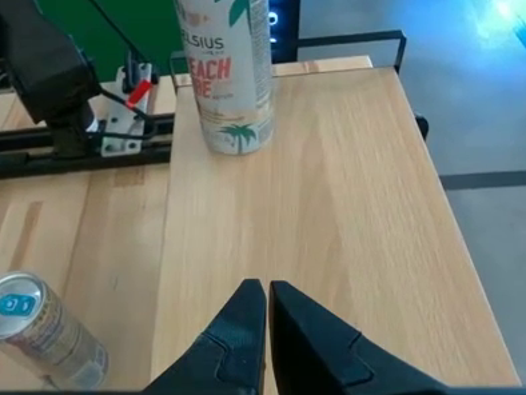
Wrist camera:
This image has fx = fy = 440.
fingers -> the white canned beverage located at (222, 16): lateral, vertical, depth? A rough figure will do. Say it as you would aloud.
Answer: left: one inch, up: three inches, forward: seven inches
